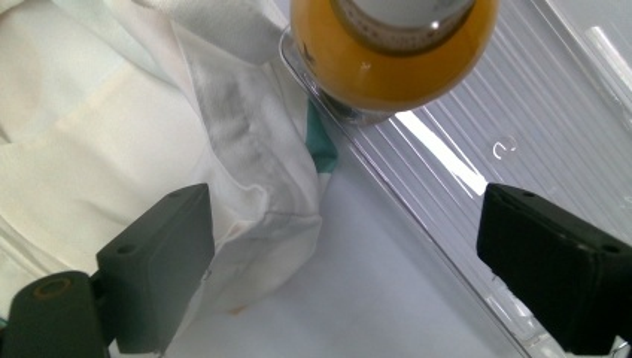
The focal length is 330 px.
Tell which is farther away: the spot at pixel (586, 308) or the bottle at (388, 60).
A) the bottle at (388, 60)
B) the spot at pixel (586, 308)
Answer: A
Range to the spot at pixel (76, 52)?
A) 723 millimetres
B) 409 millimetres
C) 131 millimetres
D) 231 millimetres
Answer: D
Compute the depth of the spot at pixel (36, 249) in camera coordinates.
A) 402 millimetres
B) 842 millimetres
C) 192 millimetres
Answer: C
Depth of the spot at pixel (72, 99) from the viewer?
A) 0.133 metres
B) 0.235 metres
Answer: B
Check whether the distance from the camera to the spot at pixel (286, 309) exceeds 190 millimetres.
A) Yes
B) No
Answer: A
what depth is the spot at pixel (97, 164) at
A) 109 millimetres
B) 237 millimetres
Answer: B
